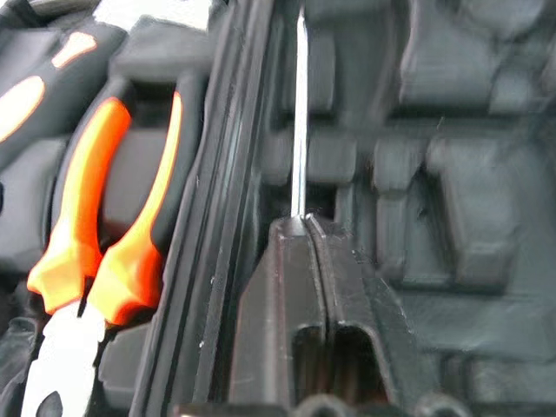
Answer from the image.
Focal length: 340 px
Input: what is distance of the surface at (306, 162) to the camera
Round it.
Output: 0.12 metres
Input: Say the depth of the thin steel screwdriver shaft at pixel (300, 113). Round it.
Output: 0.13 metres
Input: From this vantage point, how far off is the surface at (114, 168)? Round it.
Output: 0.14 metres
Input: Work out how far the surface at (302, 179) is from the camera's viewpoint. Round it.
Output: 0.12 metres
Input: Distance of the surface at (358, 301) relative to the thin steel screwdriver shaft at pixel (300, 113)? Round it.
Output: 0.09 metres
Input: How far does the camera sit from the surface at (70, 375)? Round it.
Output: 0.10 metres
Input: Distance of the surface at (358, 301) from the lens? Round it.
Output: 0.06 metres
